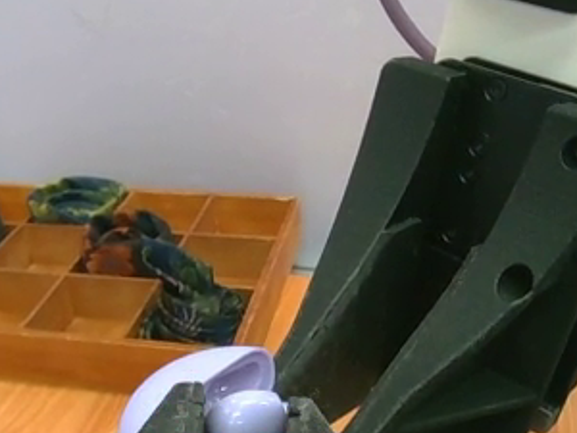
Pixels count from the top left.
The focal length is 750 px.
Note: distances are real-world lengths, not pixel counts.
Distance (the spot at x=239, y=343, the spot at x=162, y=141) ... 33 cm
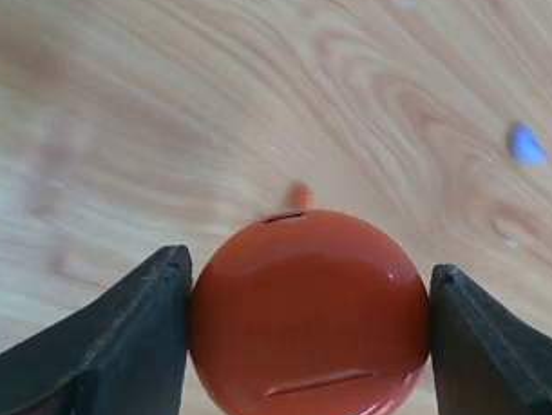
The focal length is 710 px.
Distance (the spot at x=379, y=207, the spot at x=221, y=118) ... 10 cm
